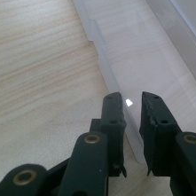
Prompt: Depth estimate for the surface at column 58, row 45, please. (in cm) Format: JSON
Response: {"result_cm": 14}

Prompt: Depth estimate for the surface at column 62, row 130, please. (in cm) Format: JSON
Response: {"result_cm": 11}

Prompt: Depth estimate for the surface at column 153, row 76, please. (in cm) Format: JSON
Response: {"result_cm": 14}

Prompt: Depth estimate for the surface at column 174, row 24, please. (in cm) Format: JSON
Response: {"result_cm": 15}

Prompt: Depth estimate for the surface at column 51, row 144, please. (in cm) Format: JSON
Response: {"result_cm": 11}

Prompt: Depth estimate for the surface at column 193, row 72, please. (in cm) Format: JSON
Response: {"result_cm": 14}

